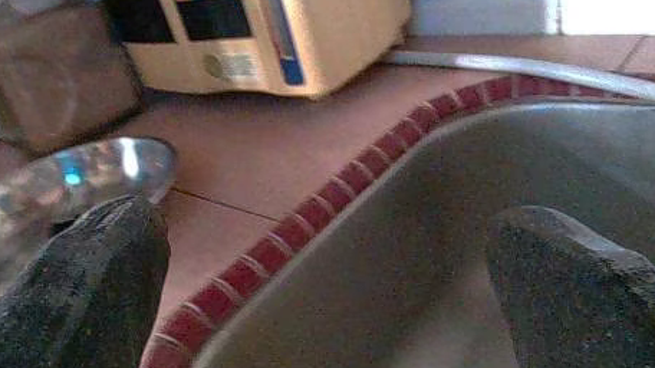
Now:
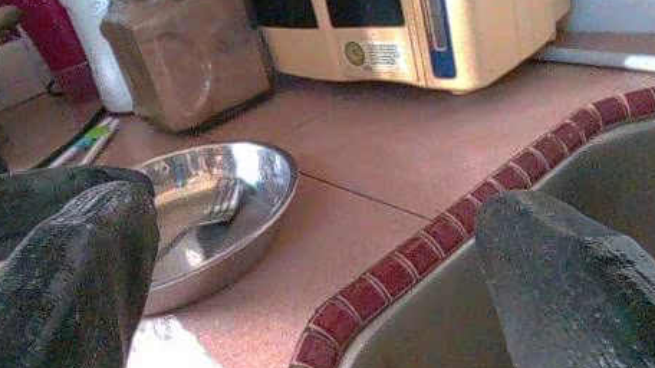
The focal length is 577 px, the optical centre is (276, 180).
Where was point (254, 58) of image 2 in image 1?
[119, 75]
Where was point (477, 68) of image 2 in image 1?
[322, 74]
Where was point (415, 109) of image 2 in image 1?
[275, 117]
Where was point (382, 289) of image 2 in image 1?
[233, 292]
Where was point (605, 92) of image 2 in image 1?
[439, 90]
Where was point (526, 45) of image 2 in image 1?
[369, 50]
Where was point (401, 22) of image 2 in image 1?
[249, 33]
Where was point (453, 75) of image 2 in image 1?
[301, 82]
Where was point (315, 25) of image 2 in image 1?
[172, 39]
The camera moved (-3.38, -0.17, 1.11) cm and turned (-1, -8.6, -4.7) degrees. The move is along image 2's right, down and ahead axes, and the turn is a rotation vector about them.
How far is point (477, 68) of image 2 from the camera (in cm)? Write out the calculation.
In image 1: (322, 74)
Lens distortion: small
With the camera's turn undone = (322, 74) rotated by (1, 8.6, 4.7) degrees = (420, 69)
Parallax in x = 420 − 477 = -57 px
Pixels from centre = 420 − 276 = 144 px
Depth = (focal length × move right − pixels from centre × move ahead) ÷ parallax = (577 × (-3.38) − 144 × 1.11) ÷ (-57) = (-1950.26 − 159.84) ÷ (-57) = -2110.1 ÷ (-57) = 37.0 cm
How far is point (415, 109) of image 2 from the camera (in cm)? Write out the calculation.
In image 1: (275, 117)
Lens distortion: small
With the camera's turn undone = (275, 117) rotated by (1, 8.6, 4.7) degrees = (368, 110)
Parallax in x = 368 − 415 = -47 px
Pixels from centre = 368 − 276 = 92 px
Depth = (focal length × move right − pixels from centre × move ahead) ÷ parallax = (577 × (-3.38) − 92 × 1.11) ÷ (-47) = (-1950.26 − 102.12) ÷ (-47) = -2052.38 ÷ (-47) = 43.7 cm
